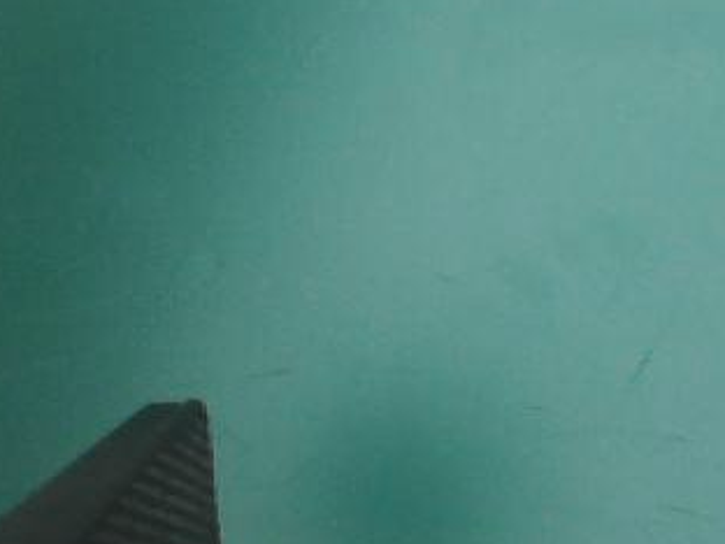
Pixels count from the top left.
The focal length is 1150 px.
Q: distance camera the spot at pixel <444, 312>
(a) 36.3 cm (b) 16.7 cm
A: (a) 36.3 cm
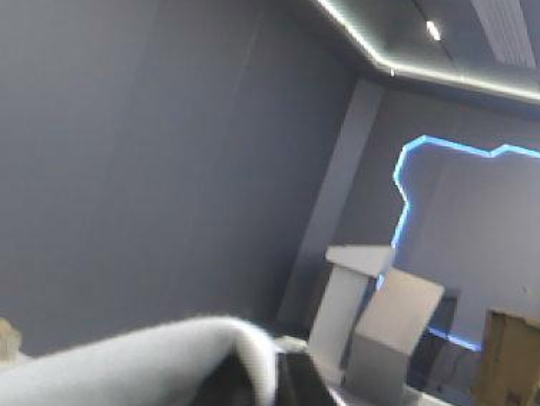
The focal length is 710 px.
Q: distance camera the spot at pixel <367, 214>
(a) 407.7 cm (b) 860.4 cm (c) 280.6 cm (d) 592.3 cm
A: (d) 592.3 cm
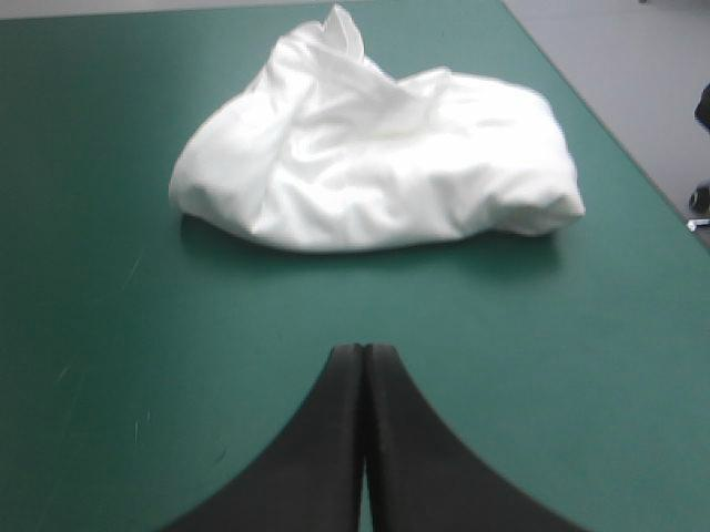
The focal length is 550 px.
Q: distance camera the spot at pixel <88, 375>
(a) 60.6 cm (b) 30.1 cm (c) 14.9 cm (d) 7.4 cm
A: (b) 30.1 cm
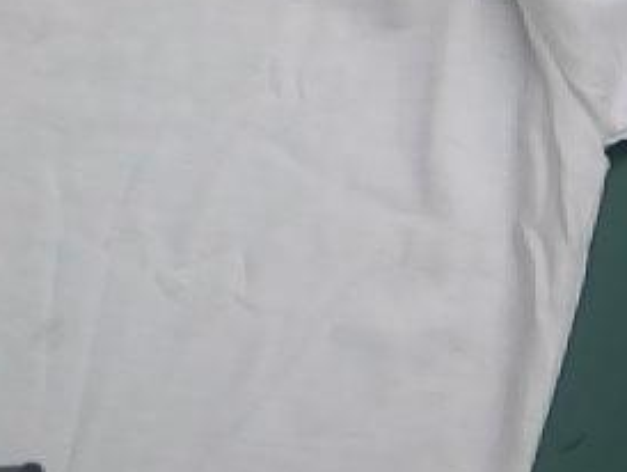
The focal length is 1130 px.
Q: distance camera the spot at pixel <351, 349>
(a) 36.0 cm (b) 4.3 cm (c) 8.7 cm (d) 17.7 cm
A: (a) 36.0 cm
